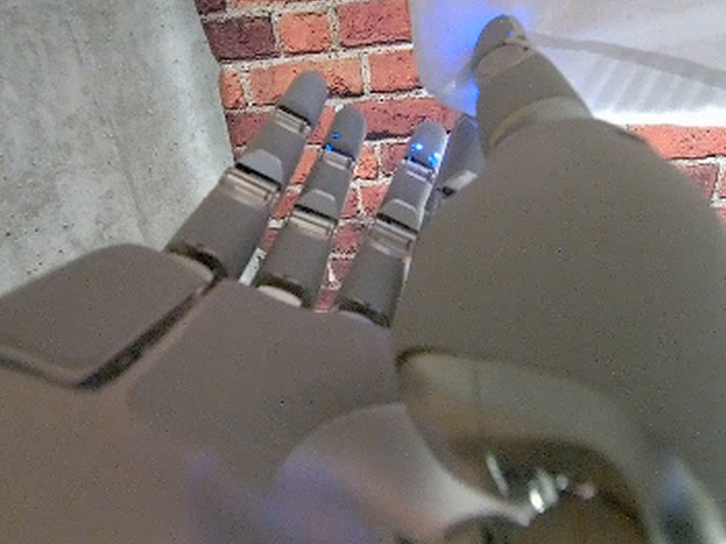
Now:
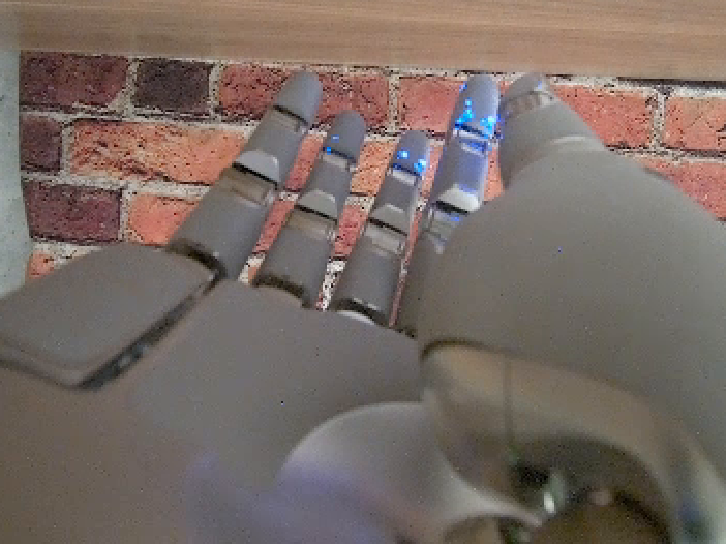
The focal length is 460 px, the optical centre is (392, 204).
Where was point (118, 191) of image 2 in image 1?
[268, 15]
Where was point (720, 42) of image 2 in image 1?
out of view
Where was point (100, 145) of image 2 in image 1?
out of view
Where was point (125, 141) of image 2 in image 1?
out of view
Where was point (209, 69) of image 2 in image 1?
out of view
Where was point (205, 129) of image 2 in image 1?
out of view
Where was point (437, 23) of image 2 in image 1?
out of view
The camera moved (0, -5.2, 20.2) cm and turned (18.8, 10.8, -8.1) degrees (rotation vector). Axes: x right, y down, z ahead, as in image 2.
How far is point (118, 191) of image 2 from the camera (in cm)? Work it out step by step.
In image 1: (268, 15)
Lens distortion: small, but non-square pixels can throw off triangulation
Depth by eye ≈ 51.6 cm
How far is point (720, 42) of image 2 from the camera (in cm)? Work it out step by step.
In image 1: out of view, so can't triangulate
Depth by eye ≈ 35.3 cm
